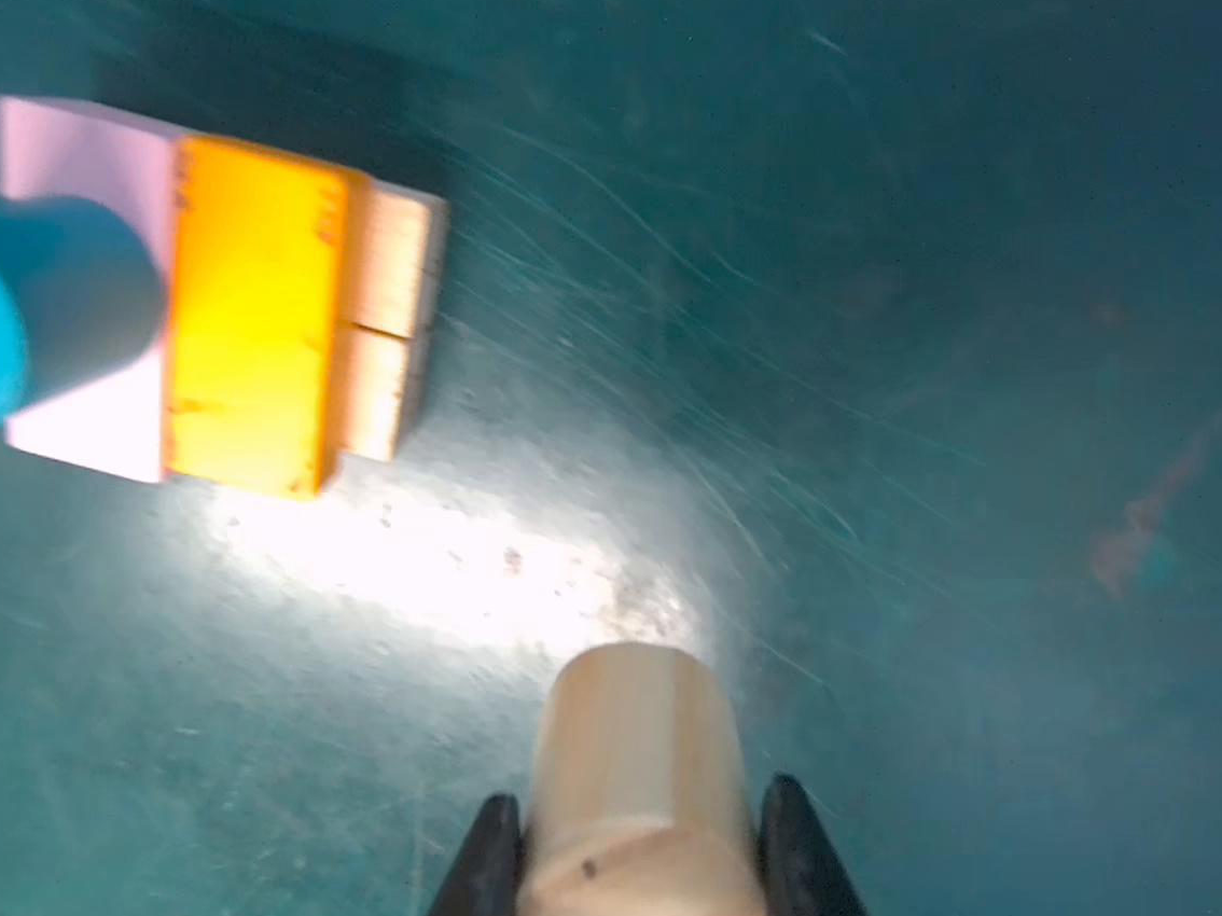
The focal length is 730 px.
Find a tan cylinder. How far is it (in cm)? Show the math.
Pixel: (639, 877)
Edge pixels: (528, 824), (750, 824)
Span in the image = 750 - 528 = 222 px
Physical span ~ 2.6 cm
Depth = focal length * physical span / span in the image = 730 * 2.6 / 222 = 8.5 cm
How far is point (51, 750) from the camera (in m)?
0.193
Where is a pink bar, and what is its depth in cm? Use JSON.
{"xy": [71, 150], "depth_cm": 11.9}
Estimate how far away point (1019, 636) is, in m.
0.166
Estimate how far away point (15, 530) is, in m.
0.175
